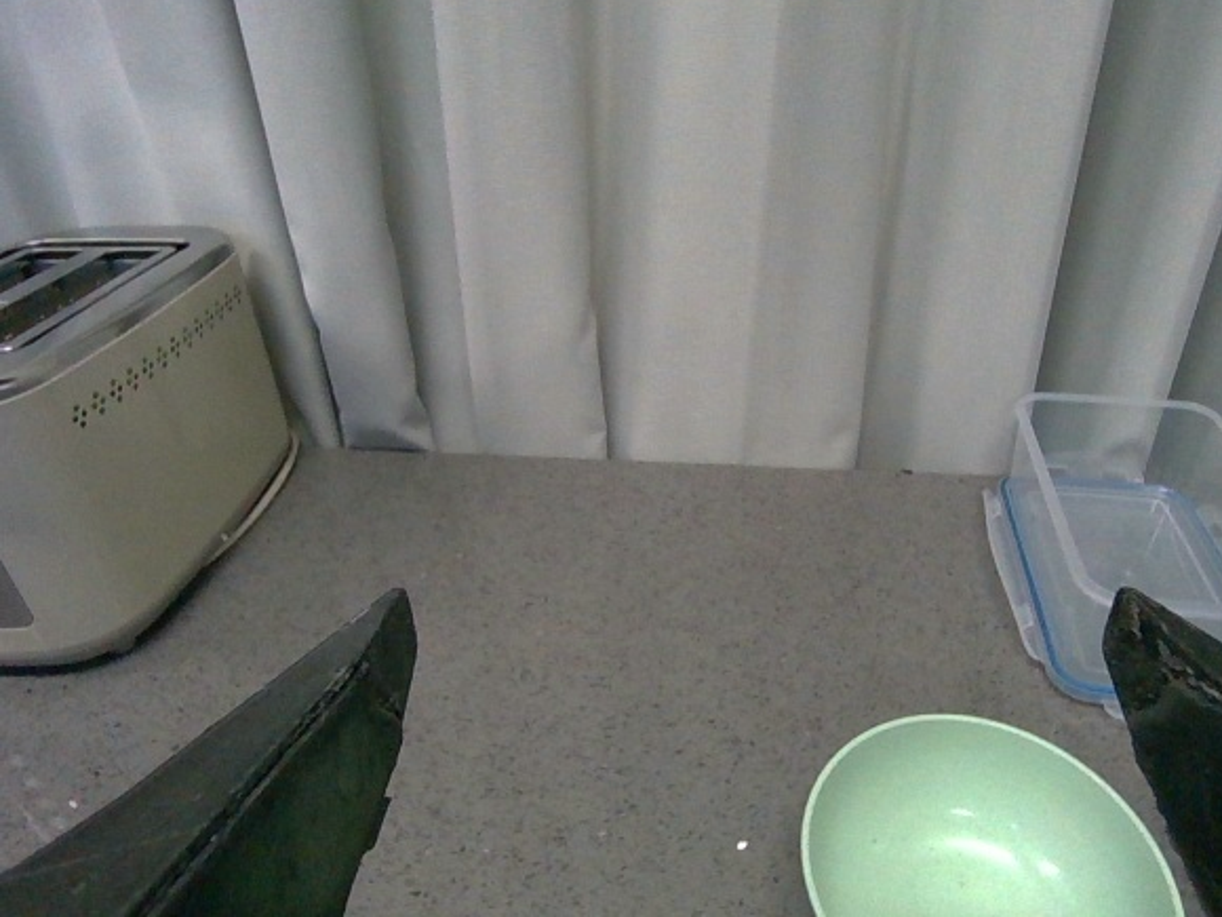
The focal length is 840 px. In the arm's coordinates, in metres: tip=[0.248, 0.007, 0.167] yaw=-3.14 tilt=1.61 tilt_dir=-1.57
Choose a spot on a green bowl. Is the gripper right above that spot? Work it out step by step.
Green bowl: pixel (991, 833)
Going straight down, the gripper lands: below the picture
Gap right in the picture ≈ 0.121 m
Gap up in the picture ≈ 0.161 m
Picture right, in the arm's axes = (cos(yaw), sin(yaw)) = (cos(-3.14), sin(-3.14)) = (-1.000, -0.002)
Picture up, in the arm's axes = (-sin(yaw), cos(yaw)) = (0.002, -1.000)
Move = gap right × picture right + gap up × picture up = 0.121 × (-1.000, -0.002) + 0.161 × (0.002, -1.000) = (-0.121, -0.161) m
Goal = tip + move = (0.248, 0.007) + (-0.121, -0.161) = (0.127, -0.154) m
Distance to move = √((-0.121)² + (-0.161)²) = 0.201 m
Lined up (within 0.02 m)? 0.201 ≥ 0.02, so no
